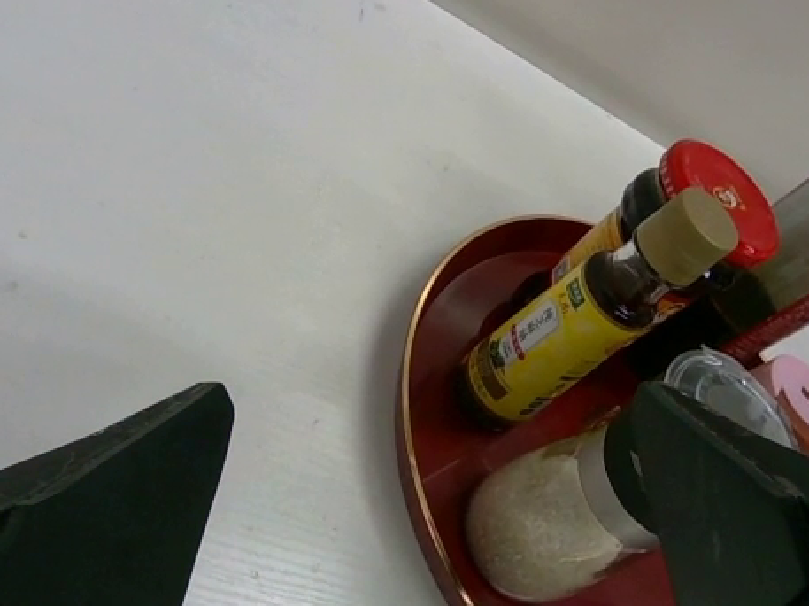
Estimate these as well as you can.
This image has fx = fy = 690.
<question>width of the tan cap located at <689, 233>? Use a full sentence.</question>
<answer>Edge to edge, the tan cap located at <689, 233> spans 0.034 m.</answer>
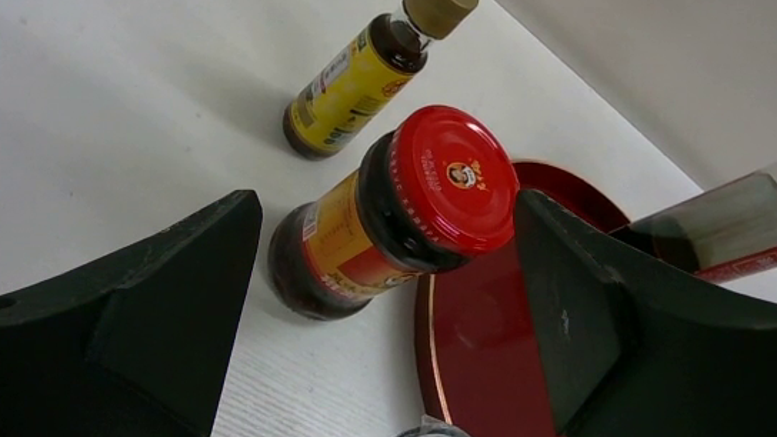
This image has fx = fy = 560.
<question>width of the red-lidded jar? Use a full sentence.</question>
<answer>Edge to edge, the red-lidded jar spans 0.054 m.</answer>
